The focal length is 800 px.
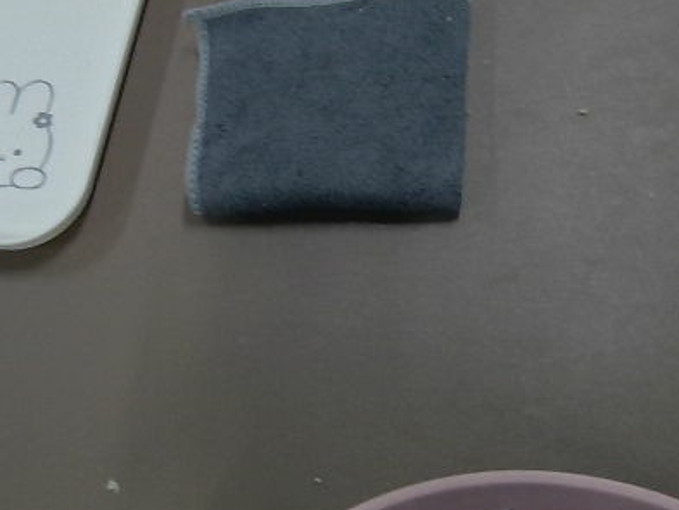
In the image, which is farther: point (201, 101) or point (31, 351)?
point (201, 101)

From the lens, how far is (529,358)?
0.323 metres

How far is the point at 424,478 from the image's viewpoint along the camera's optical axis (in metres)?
0.307

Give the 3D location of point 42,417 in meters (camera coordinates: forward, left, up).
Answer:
(0.336, 0.129, -0.070)

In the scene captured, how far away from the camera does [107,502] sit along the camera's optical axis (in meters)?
0.317

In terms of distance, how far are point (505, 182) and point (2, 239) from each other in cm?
23.1

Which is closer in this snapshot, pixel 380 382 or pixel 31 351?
pixel 380 382

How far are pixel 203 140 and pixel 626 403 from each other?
21.3 cm

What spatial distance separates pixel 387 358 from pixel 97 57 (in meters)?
0.222

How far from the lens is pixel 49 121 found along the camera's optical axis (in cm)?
40.0

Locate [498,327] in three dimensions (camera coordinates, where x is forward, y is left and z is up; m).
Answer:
(0.330, -0.065, -0.030)

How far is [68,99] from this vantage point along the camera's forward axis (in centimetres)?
40.5

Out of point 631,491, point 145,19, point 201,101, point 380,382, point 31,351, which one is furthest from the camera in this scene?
point 145,19

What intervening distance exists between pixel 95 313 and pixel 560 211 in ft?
0.685

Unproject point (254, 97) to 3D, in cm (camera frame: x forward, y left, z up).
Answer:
(38.2, 4.0, 7.4)

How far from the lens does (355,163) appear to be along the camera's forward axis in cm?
35.7

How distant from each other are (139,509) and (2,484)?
0.063 metres

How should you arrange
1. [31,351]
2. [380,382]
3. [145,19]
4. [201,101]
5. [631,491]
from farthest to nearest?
[145,19], [201,101], [31,351], [380,382], [631,491]

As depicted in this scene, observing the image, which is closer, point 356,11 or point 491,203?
point 491,203

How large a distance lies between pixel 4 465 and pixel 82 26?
0.231 meters

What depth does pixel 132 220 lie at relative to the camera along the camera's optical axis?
1.224 ft

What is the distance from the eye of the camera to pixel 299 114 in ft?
1.228

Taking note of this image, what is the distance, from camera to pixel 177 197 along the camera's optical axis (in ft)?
1.232
